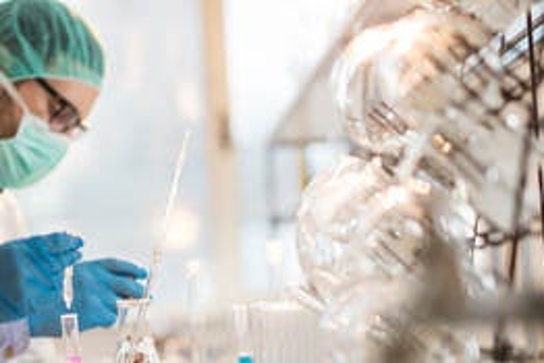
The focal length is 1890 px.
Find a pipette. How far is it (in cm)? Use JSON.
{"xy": [167, 225], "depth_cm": 259.7}
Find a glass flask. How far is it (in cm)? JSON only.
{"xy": [414, 77], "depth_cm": 194.9}
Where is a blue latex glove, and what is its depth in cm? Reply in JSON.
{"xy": [1, 281], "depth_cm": 232.4}
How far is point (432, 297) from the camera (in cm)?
134.1
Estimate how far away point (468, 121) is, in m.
1.767
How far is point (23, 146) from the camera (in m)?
3.196
